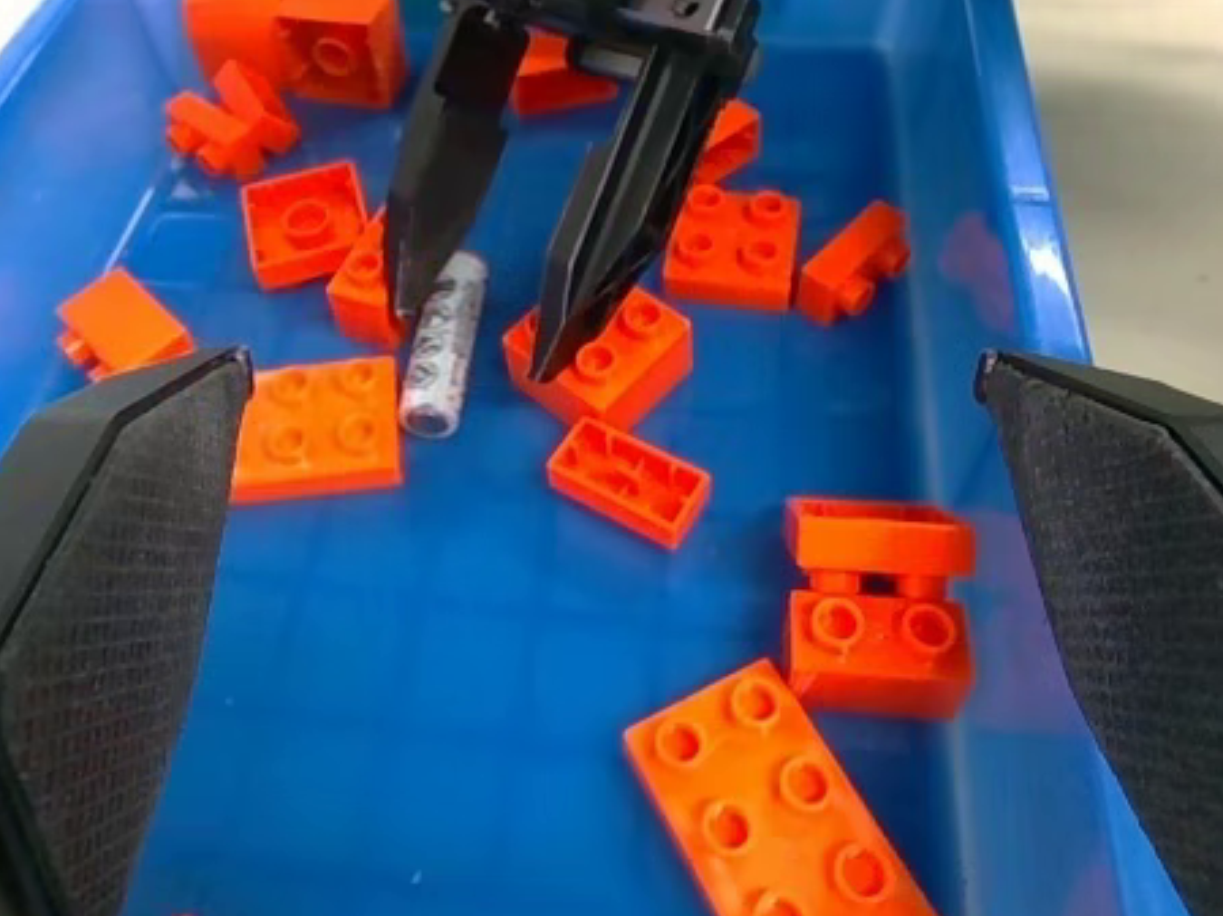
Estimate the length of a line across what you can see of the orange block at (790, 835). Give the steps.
Actual size ≈ 2.9 cm
Edges: (705, 891), (856, 793)
Size in the image = √((856 - 705)² + (891 - 793)²) = 180 px
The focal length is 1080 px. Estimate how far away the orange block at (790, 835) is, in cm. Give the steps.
Depth = focal length × actual size / size in the image = 1080 × 2.9 / 180 = 17.4 cm
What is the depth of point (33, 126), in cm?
25.0
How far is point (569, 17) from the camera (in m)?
0.210
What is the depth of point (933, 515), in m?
0.199
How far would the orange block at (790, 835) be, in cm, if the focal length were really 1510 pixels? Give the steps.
Depth = focal length × actual size / size in the image = 1510 × 2.9 / 180 = 24.3 cm
